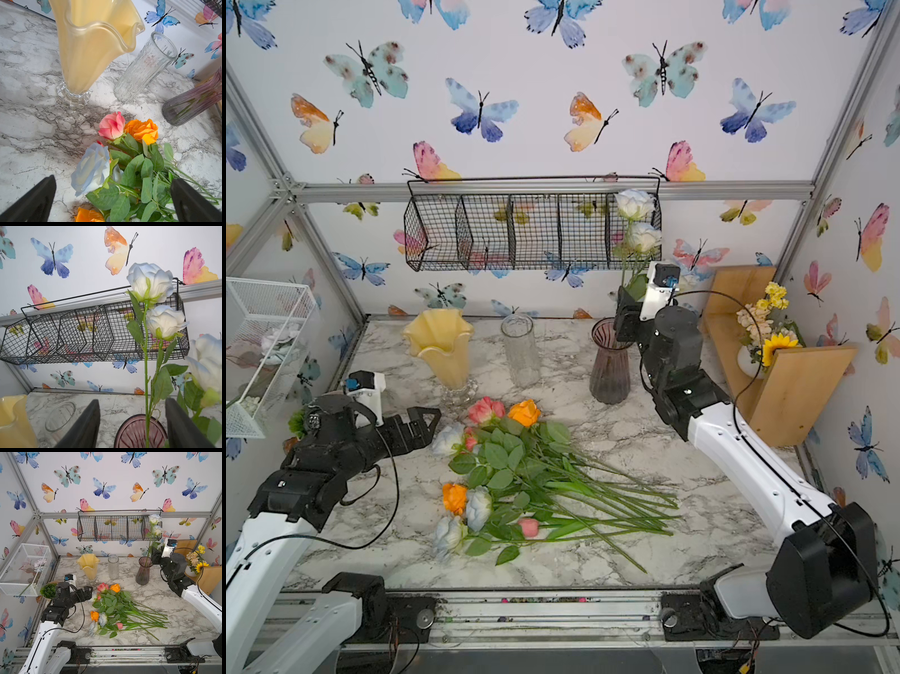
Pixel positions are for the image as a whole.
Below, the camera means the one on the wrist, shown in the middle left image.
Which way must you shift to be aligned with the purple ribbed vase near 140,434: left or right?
right
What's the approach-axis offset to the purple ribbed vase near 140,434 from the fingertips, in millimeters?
78 millimeters
